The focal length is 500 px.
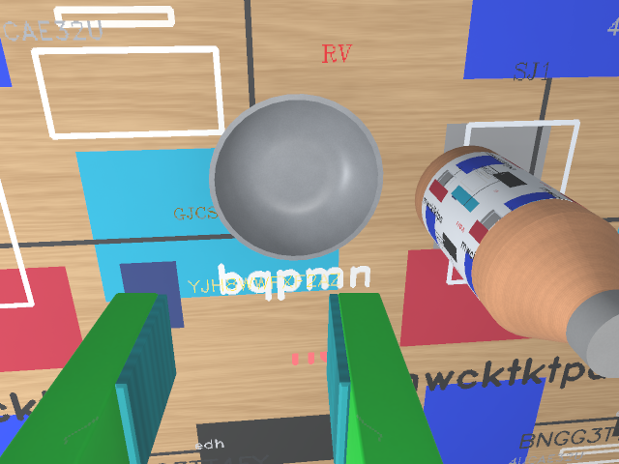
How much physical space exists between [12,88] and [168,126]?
0.08 metres

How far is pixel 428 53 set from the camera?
27.9cm

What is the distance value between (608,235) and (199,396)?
0.28 m

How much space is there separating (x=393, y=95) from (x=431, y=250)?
107mm

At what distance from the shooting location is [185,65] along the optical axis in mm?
269

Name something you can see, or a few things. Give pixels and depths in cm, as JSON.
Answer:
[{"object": "bowl", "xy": [296, 177], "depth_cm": 29.8}, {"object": "bottle", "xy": [526, 251], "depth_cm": 20.4}]

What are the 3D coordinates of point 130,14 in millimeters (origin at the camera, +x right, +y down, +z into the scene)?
(-93, -112, 257)

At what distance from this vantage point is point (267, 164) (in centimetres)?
29.3

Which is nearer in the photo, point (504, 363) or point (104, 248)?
point (104, 248)

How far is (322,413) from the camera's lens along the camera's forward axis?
382 mm

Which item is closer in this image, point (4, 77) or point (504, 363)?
point (4, 77)

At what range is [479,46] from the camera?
0.28 m

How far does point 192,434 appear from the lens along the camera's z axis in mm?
379

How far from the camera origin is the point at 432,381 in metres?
0.38

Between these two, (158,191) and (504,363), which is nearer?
(158,191)

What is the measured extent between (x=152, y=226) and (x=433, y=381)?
0.775ft

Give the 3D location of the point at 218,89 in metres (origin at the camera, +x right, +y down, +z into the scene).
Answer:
(-0.051, -0.079, 0.276)

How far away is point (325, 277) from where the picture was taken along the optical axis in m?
0.33
